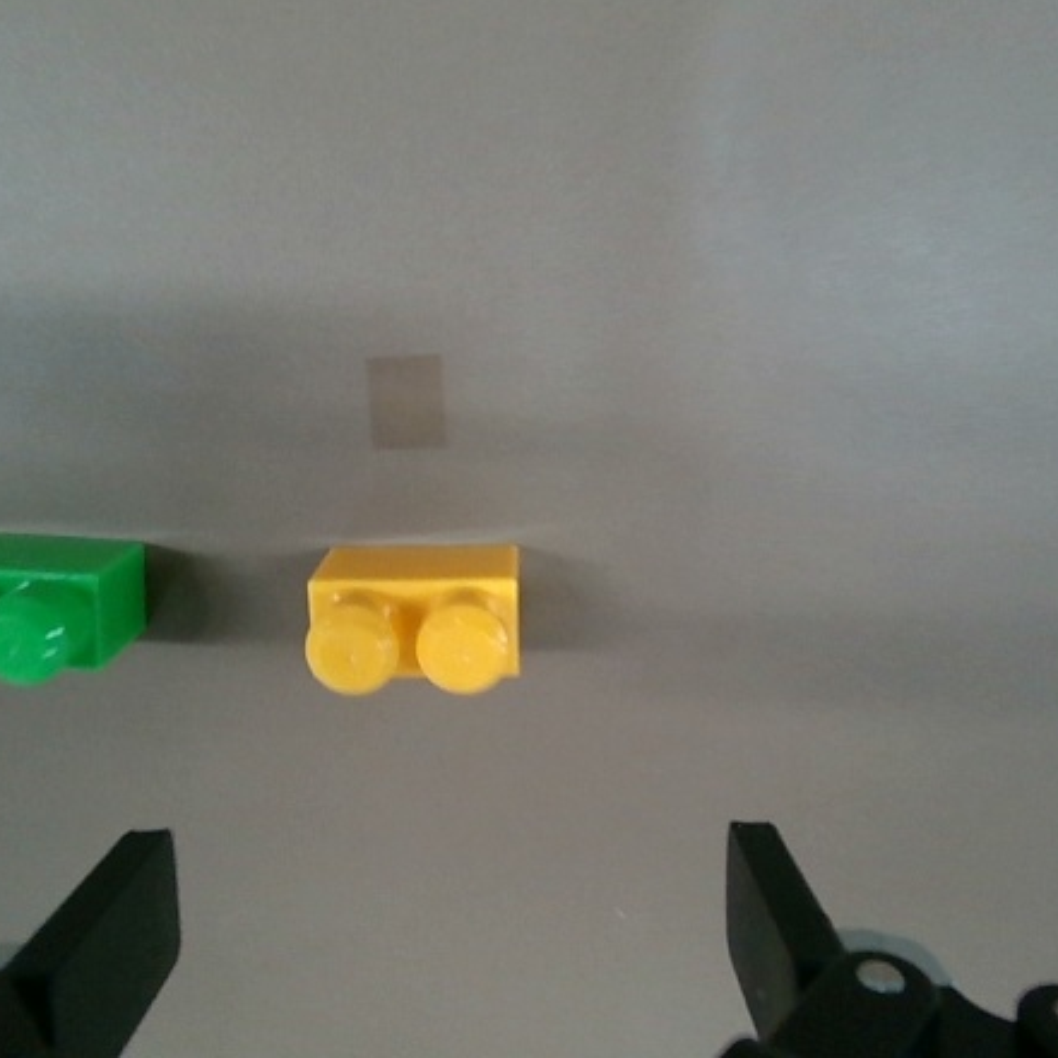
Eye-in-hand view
How far from the camera would you say the block at 397,611 is?
Answer: Approximately 27.9 centimeters
What's the minimum gripper opening that fits around the block at 397,611?
Answer: Approximately 6.0 centimeters
